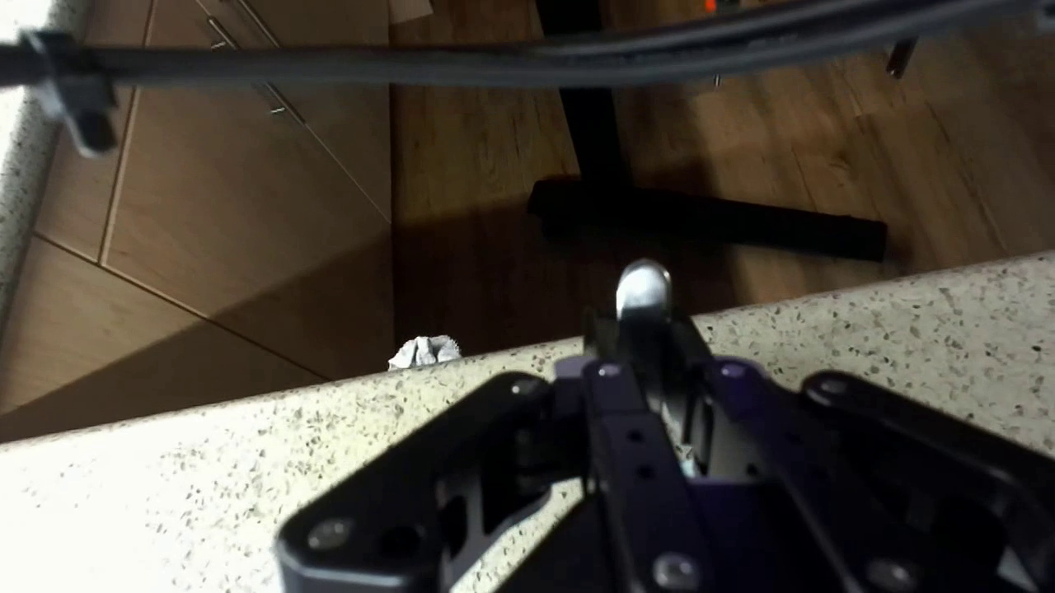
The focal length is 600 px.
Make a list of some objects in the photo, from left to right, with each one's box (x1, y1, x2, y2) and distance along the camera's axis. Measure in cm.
- wooden cabinet: [0, 239, 320, 442]; 50.1 cm
- wooden cabinet: [36, 0, 150, 260]; 51.7 cm
- wooden cabinet: [102, 0, 394, 378]; 73.2 cm
- wooden cabinet: [201, 0, 392, 221]; 116.4 cm
- white crumpled cloth: [388, 335, 462, 371]; 40.2 cm
- black metal table leg: [528, 0, 887, 261]; 111.8 cm
- black metal table leg: [886, 38, 917, 79]; 59.2 cm

